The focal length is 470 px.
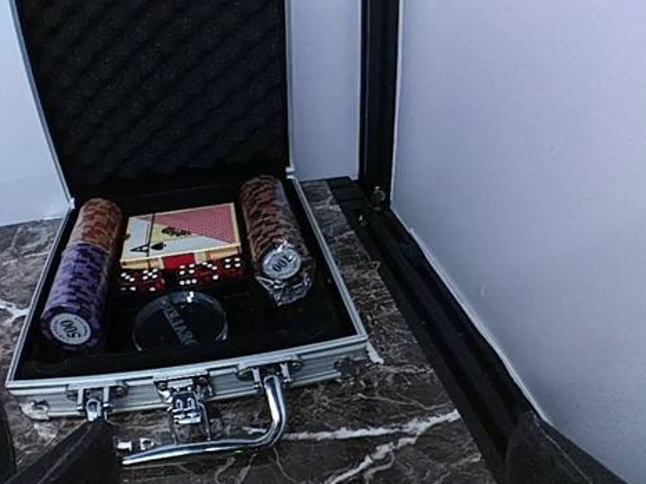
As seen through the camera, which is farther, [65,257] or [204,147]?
[204,147]

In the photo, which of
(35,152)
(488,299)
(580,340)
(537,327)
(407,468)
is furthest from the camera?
(35,152)

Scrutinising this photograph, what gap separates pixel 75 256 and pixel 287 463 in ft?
0.651

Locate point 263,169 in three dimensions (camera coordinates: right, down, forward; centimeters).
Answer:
(-5.2, -6.3, 40.6)

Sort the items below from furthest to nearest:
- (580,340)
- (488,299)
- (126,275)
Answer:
(488,299) > (126,275) > (580,340)

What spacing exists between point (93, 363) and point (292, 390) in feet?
0.372

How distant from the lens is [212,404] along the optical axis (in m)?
0.253

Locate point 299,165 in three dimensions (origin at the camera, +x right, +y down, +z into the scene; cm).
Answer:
(-2.5, -8.1, 49.9)

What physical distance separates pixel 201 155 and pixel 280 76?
0.310 ft

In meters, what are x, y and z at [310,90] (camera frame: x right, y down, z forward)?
(-0.012, -0.150, 0.454)

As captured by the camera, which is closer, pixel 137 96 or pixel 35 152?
pixel 137 96

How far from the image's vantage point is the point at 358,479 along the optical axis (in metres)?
0.218

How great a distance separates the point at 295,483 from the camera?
21.6cm

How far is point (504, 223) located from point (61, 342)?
302mm

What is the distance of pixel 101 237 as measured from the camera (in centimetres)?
32.6

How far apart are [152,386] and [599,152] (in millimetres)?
261

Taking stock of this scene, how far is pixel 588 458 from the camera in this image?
7.4cm

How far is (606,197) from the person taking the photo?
0.213 m

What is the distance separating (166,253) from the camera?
0.332m

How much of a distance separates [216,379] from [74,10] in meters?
0.267

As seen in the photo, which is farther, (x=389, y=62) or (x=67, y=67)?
(x=389, y=62)

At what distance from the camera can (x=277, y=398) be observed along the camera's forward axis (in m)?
0.235

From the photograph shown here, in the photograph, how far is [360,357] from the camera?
0.864 ft
